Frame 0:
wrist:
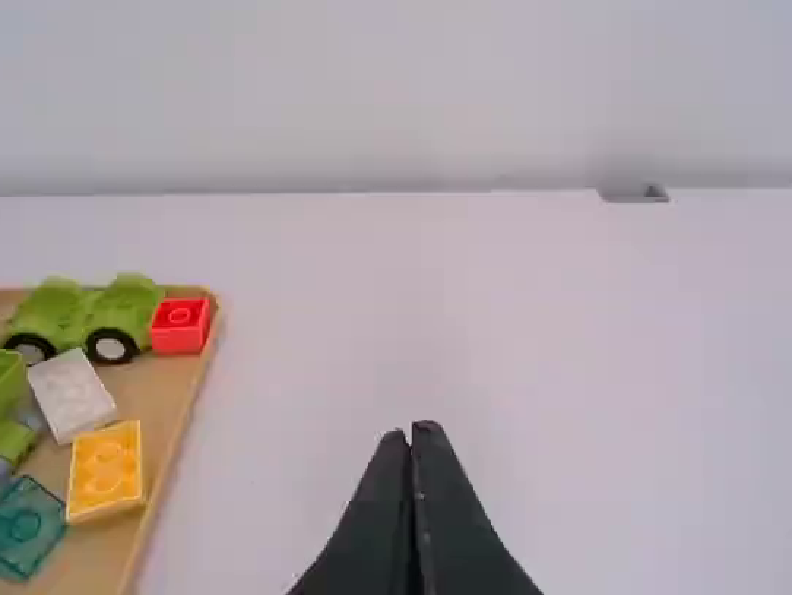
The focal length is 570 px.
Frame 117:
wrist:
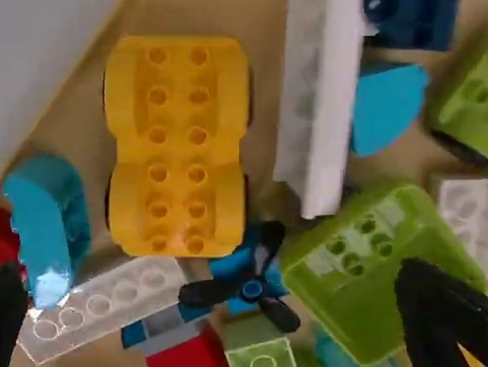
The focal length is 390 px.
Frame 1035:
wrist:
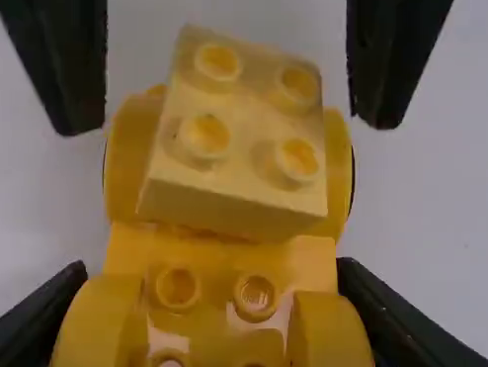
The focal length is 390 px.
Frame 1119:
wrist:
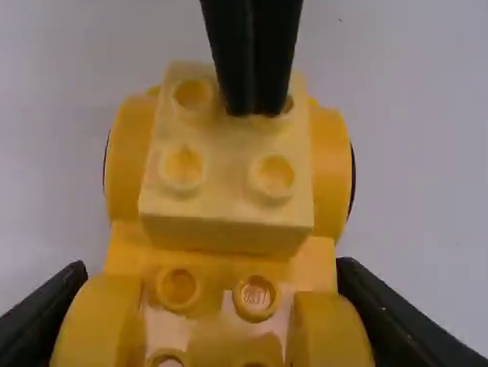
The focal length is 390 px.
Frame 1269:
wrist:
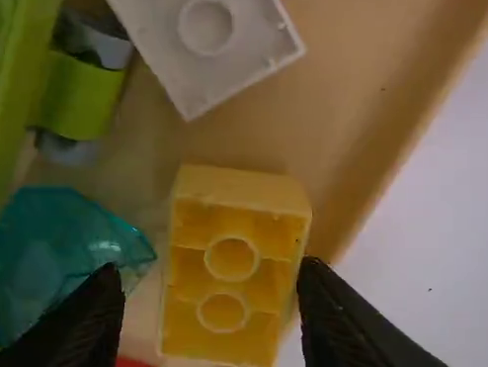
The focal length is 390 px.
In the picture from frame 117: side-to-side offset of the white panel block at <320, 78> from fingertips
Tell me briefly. Best guess: 4.0 cm to the right.
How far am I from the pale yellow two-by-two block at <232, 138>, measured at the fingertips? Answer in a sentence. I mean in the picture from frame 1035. The pale yellow two-by-two block at <232, 138> is 4.4 cm away.
